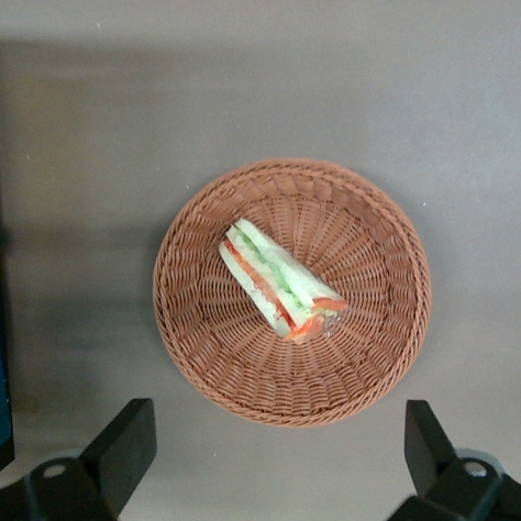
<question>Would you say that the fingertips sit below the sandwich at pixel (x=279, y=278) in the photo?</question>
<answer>yep</answer>
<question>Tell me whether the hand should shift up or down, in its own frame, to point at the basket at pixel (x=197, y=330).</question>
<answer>down</answer>
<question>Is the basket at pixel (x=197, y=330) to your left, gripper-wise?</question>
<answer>yep</answer>
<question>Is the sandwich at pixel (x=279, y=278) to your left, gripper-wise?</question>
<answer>yep</answer>
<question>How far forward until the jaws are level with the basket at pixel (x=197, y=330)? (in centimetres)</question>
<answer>approx. 32.2 cm</answer>
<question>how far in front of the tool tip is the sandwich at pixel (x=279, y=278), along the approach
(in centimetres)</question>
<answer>approx. 24.2 cm</answer>
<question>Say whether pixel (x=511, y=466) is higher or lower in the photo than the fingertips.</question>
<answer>lower</answer>
